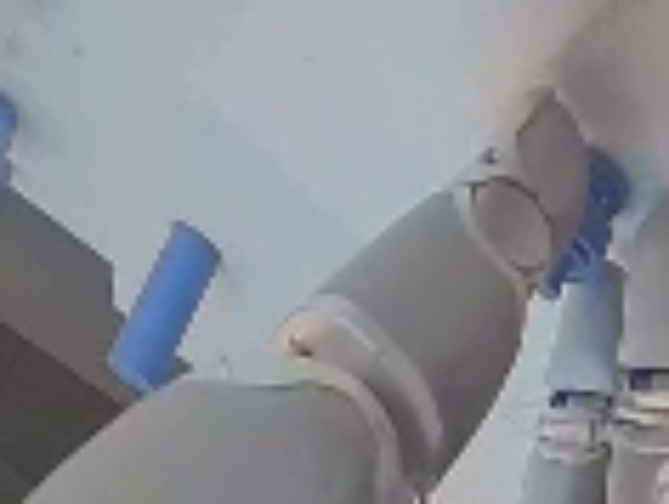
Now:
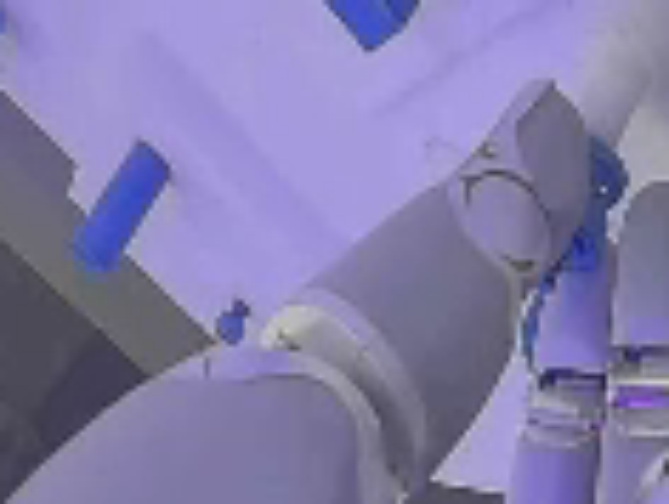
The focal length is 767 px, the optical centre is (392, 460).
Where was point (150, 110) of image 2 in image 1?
[190, 186]
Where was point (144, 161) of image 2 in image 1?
[187, 246]
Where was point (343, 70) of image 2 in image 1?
[446, 50]
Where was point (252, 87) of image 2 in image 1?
[312, 126]
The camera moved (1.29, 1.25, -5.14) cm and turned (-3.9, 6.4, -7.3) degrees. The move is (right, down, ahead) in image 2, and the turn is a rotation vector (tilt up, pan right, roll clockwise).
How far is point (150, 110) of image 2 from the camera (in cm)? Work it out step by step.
Same point in image 1: (190, 186)
Lens distortion: too large to triangulate
Depth ≈ 23.4 cm
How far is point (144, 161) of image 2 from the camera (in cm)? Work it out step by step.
Same point in image 1: (187, 246)
Lens distortion: too large to triangulate
Depth ≈ 24.7 cm
